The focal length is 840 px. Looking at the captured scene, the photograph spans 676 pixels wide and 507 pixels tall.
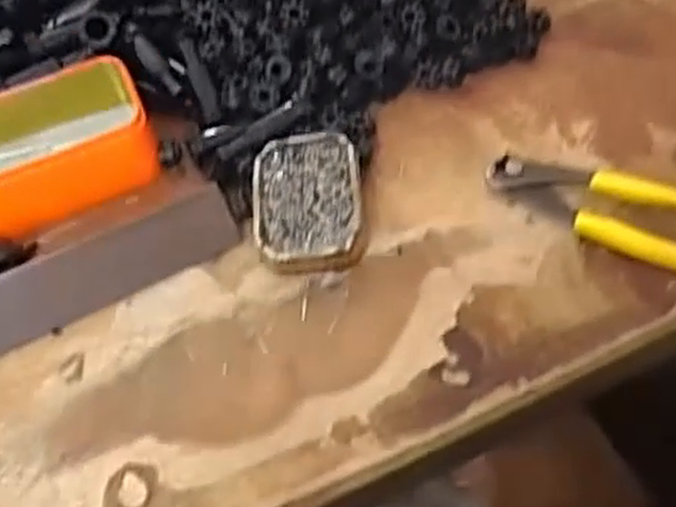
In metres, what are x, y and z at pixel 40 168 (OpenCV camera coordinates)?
(-0.174, -0.051, 0.503)

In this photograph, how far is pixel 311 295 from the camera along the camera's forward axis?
0.472 m

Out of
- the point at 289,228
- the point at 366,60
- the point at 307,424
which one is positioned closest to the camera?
the point at 307,424

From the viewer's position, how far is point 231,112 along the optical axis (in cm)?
52.5

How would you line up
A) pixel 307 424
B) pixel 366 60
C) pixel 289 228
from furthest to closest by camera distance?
pixel 366 60 > pixel 289 228 > pixel 307 424

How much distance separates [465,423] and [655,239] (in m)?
0.143

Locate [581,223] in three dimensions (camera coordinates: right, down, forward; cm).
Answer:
(13.6, -1.7, 45.8)

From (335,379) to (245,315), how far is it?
2.61 inches

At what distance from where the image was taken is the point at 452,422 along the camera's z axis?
415mm

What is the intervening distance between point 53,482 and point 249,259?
151mm

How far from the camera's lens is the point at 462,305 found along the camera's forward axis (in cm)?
44.9

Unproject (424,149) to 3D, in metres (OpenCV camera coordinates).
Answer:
(0.055, -0.065, 0.517)

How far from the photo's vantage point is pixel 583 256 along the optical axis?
0.455m

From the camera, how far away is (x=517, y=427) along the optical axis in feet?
3.579

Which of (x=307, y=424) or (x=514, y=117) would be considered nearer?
(x=307, y=424)

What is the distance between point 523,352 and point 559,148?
13.7 centimetres

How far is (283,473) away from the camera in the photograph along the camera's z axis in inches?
16.33

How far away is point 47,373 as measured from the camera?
463 millimetres

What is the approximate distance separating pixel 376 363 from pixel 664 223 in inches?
7.10

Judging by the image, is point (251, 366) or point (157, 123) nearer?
point (251, 366)

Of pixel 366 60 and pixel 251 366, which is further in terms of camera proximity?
pixel 366 60

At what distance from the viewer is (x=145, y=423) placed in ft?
1.448

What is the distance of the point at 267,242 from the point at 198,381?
0.082m
